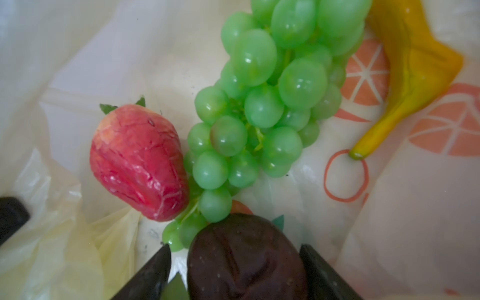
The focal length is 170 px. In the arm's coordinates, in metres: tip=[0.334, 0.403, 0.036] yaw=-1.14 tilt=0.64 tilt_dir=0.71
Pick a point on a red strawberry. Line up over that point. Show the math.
Red strawberry: at (137, 160)
Spot straight below the gripper: (233, 255)
Gap right in the image ~ -0.044 m
Gap up in the image ~ 0.048 m
Image right, in the arm's axes = (cos(yaw), sin(yaw)) = (cos(-1.14), sin(-1.14)) = (0.418, -0.909)
Image up, in the arm's axes = (-sin(yaw), cos(yaw)) = (0.909, 0.418)
Move = gap right * image right + gap up * image up = -0.044 * (0.418, -0.909) + 0.048 * (0.909, 0.418) = (0.025, 0.060) m
Target = tip + move = (0.334, 0.403) + (0.025, 0.060) = (0.359, 0.463) m
Distance to move = sqrt(0.025**2 + 0.060**2) = 0.065 m
Lined up to begin with (within 0.02 m)? 0.065 >= 0.02, so no
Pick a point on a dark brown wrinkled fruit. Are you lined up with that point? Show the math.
Dark brown wrinkled fruit: at (247, 262)
Spot straight below the gripper: (233, 255)
Gap right in the image ~ 0.011 m
Gap up in the image ~ 0.006 m, ignoring height (the point only appears below the landing spot because of the viewpoint)
Image right, in the arm's axes = (cos(yaw), sin(yaw)) = (cos(-1.14), sin(-1.14)) = (0.418, -0.909)
Image up, in the arm's axes = (-sin(yaw), cos(yaw)) = (0.909, 0.418)
Move = gap right * image right + gap up * image up = 0.011 * (0.418, -0.909) + 0.006 * (0.909, 0.418) = (0.010, -0.007) m
Target = tip + move = (0.334, 0.403) + (0.010, -0.007) = (0.344, 0.396) m
Distance to move = sqrt(0.010**2 + (-0.007)**2) = 0.012 m
Lined up (within 0.02 m)? 0.012 < 0.02, so yes
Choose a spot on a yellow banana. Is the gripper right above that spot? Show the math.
Yellow banana: at (412, 65)
Spot straight below the gripper: (233, 255)
Gap right in the image ~ 0.104 m
Gap up in the image ~ 0.099 m
Image right, in the arm's axes = (cos(yaw), sin(yaw)) = (cos(-1.14), sin(-1.14)) = (0.418, -0.909)
Image up, in the arm's axes = (-sin(yaw), cos(yaw)) = (0.909, 0.418)
Move = gap right * image right + gap up * image up = 0.104 * (0.418, -0.909) + 0.099 * (0.909, 0.418) = (0.133, -0.053) m
Target = tip + move = (0.334, 0.403) + (0.133, -0.053) = (0.467, 0.350) m
Distance to move = sqrt(0.133**2 + (-0.053)**2) = 0.143 m
Lined up (within 0.02 m)? 0.143 >= 0.02, so no
